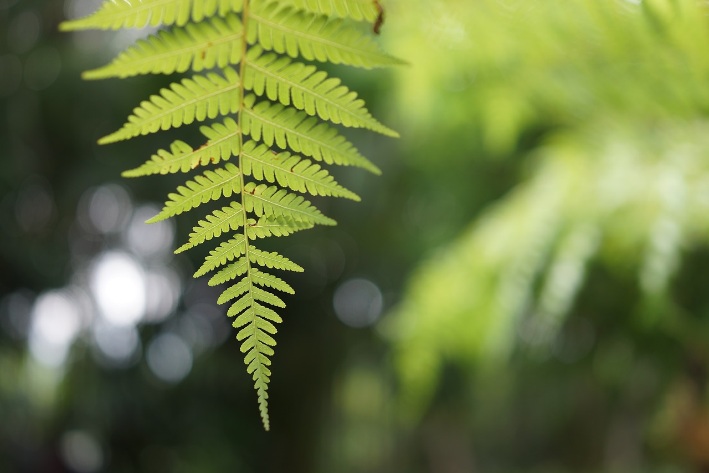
Input: For my lab report, what is the width of the fern leaflet at <179, 50>?
Output: 1.8 cm
Input: What's your best estimate of how long the fern leaflet at <179, 50> is?
Output: 7.2 cm
